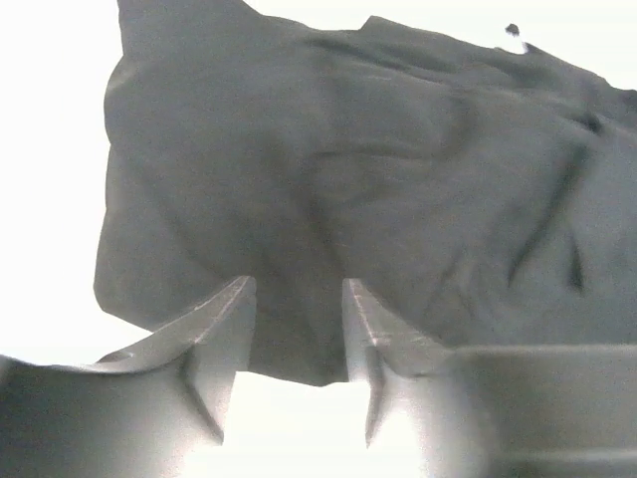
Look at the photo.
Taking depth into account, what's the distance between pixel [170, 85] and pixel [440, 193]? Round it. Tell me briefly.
It comes to 19 centimetres.
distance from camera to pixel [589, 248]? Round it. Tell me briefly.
That's 26 centimetres.
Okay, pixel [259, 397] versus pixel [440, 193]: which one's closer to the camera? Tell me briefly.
pixel [440, 193]
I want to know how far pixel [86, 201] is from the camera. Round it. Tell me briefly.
That's 28 centimetres.
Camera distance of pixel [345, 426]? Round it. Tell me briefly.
The camera is 37 centimetres from pixel [345, 426].
